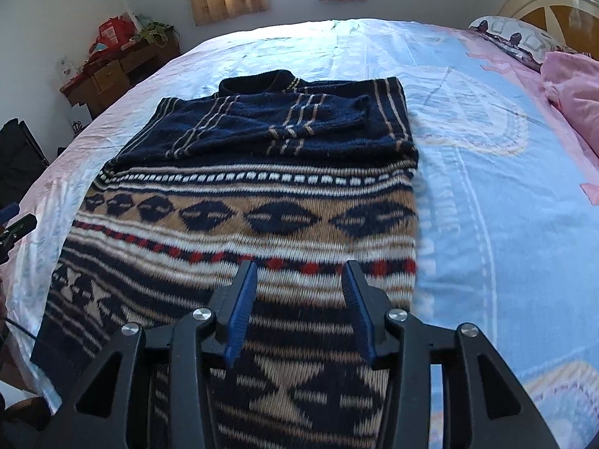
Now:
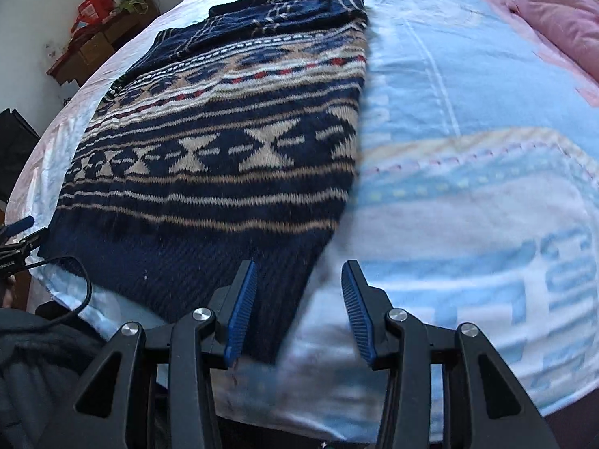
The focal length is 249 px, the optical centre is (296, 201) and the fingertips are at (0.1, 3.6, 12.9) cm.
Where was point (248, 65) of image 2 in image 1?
[261, 233]
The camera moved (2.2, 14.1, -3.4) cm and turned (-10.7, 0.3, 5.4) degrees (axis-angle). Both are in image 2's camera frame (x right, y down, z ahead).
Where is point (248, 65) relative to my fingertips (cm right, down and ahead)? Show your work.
In image 1: (261, 233)
Lens distortion: too large to triangulate
Estimated depth ≈ 24.0 cm
Right of the camera ≈ -5.2 cm
Down from the camera ≈ -14.9 cm
From the fingertips = (right, down, depth) - fingertips = (-5.2, -14.9, 24.0) - (0.1, 3.6, 12.9) = (-5.3, -18.5, 11.1) cm
Between the fingers? no
